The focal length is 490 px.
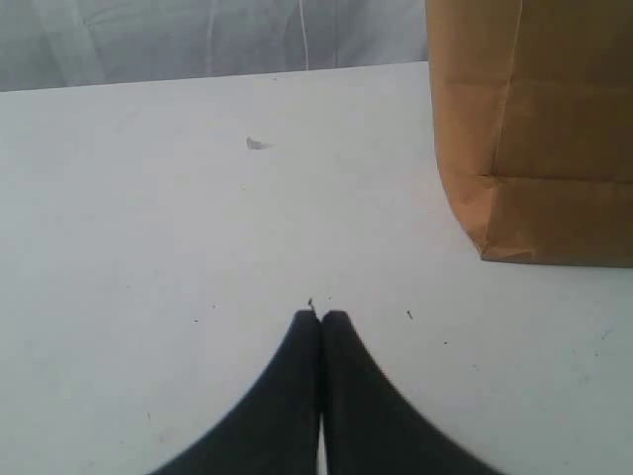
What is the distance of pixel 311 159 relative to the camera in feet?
1.706

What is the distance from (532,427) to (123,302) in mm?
281

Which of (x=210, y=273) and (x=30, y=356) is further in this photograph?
(x=210, y=273)

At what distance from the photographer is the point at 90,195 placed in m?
0.483

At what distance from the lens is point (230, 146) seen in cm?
55.0

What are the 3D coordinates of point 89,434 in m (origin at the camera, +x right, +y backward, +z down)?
(-0.125, -0.274, 0.122)

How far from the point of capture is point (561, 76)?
1.086ft

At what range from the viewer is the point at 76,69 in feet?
2.602

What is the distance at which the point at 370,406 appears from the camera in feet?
0.253

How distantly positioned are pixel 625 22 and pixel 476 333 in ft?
0.717

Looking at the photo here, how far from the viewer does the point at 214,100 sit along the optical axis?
25.45 inches

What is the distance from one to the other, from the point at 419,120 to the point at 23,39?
2.074 ft

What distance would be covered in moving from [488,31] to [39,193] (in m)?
0.436

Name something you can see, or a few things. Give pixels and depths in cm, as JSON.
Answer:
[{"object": "bag", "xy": [535, 129], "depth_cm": 34.4}]

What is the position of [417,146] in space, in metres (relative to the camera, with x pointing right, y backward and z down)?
(0.112, -0.529, -0.075)

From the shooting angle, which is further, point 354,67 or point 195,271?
point 354,67

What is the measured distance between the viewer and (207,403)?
287 millimetres

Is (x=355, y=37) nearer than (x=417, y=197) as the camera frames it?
No
